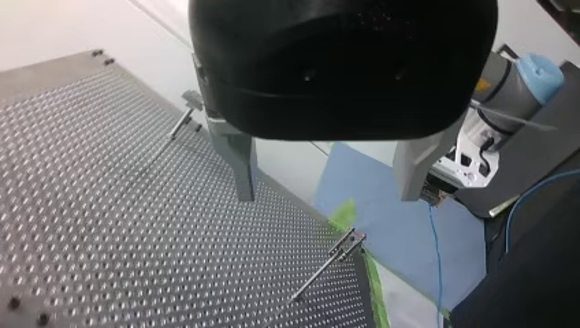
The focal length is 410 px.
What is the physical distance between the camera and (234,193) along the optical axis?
34.10 inches

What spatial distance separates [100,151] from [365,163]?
103.7cm

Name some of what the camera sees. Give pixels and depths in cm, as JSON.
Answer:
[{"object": "clip-topped post", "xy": [339, 253], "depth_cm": 68.5}]

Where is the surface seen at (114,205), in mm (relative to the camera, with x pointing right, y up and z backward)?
(-256, -41, -592)

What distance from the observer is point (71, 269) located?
465 mm

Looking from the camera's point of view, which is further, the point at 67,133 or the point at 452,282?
the point at 452,282

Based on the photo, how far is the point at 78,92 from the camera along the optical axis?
0.757m

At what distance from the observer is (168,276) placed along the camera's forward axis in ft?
1.825

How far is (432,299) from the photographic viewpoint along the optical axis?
1.186m

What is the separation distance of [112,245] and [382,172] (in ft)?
3.781

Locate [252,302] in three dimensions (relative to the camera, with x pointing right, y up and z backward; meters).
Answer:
(-0.064, -0.192, -0.632)

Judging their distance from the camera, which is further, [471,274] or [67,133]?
[471,274]

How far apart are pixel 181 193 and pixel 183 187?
22 mm

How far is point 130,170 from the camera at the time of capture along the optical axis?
2.247 feet

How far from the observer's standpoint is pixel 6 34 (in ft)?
4.525

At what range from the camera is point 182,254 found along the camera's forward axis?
611 mm

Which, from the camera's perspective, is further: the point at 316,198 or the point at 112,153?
the point at 316,198

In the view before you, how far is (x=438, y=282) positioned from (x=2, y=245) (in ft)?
3.931
